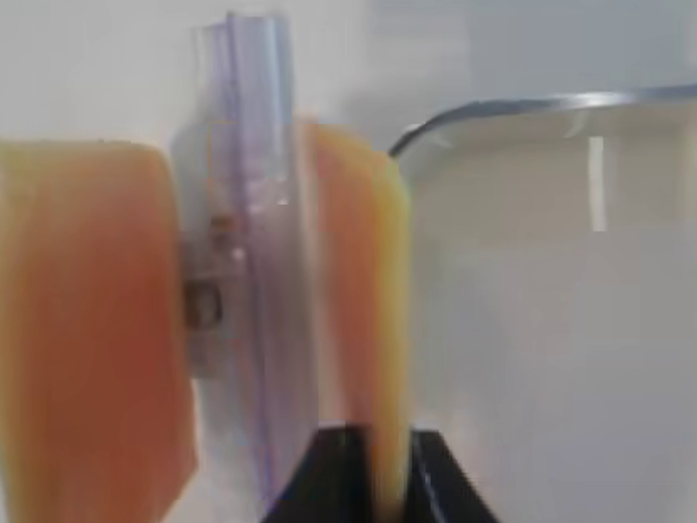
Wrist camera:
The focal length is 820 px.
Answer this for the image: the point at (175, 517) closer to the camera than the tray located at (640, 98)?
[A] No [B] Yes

A

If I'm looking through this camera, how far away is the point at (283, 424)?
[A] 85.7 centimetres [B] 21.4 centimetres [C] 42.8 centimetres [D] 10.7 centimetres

B

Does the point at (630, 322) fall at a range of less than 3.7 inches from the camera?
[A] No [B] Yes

A

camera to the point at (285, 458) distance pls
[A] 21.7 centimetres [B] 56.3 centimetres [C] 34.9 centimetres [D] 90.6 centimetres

A

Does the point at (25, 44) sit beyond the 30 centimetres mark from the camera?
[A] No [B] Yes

A

